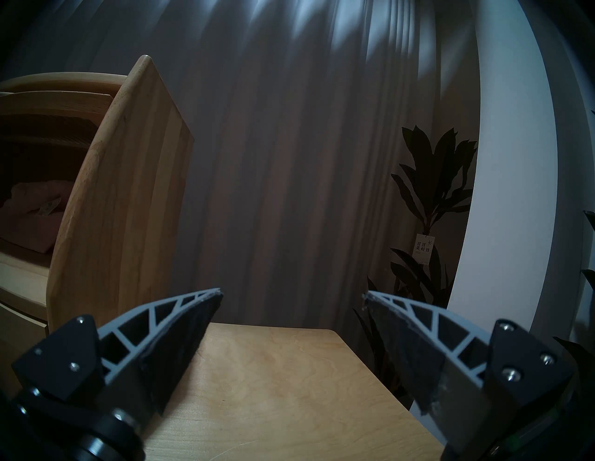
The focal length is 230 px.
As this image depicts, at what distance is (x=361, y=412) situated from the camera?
32.1 centimetres

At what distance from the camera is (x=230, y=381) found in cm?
34.6

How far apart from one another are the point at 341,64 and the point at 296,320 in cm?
144.9

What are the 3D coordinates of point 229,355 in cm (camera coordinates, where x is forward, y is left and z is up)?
(41.6, 12.4, -24.5)

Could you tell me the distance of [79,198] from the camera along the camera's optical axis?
14.3cm

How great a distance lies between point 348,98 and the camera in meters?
1.21

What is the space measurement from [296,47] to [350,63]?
32.2 cm

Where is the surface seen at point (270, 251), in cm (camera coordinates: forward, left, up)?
(113.8, 11.5, -11.6)

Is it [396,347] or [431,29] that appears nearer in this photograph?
[396,347]

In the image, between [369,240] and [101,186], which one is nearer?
[101,186]

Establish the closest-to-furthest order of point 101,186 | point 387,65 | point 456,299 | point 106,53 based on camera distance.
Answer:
point 101,186, point 456,299, point 106,53, point 387,65

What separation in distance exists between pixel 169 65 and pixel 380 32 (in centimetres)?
127.1

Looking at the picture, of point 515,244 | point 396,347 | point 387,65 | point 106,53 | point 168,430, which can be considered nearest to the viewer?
point 396,347

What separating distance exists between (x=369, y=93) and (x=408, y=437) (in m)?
1.49

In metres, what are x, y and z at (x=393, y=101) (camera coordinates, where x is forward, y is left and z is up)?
(1.304, -0.619, 0.791)

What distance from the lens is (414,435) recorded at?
26.7 centimetres

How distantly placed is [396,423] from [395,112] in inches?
59.58

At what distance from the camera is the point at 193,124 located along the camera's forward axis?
1005mm

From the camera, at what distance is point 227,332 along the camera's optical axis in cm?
49.5

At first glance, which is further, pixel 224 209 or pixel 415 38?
pixel 415 38

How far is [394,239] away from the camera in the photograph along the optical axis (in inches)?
53.90

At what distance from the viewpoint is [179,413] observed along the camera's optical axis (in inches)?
10.10

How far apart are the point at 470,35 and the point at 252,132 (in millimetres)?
1766
